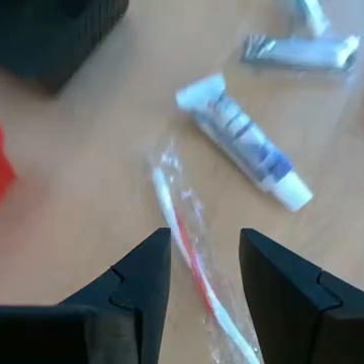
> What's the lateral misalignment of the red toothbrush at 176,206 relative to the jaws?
0.009 m to the left
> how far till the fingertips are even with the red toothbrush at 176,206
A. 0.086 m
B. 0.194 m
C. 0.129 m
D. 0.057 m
A. 0.086 m
